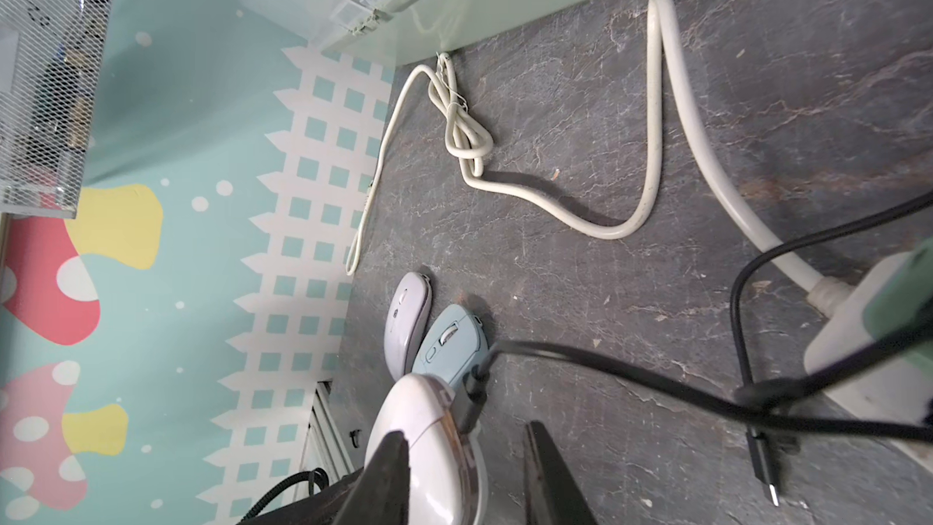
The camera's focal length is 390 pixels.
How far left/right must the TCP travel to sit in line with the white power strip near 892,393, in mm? 126 to the right
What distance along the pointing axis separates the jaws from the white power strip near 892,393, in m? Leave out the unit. 0.022
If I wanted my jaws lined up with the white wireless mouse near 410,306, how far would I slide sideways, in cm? 5.4 to the left
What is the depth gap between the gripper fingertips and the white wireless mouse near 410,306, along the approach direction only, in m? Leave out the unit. 0.264
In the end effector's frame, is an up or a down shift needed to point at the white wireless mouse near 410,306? down
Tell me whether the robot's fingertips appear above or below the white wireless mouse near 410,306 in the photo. below
